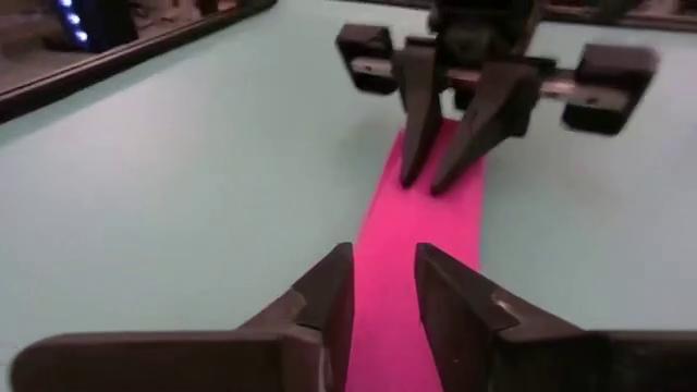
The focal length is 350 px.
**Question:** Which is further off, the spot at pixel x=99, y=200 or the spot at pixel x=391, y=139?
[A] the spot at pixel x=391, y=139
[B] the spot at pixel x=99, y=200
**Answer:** A

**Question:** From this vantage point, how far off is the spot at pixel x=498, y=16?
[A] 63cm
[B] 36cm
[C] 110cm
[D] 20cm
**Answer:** D

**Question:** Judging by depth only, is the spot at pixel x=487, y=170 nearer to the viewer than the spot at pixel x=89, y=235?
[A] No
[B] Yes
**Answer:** A

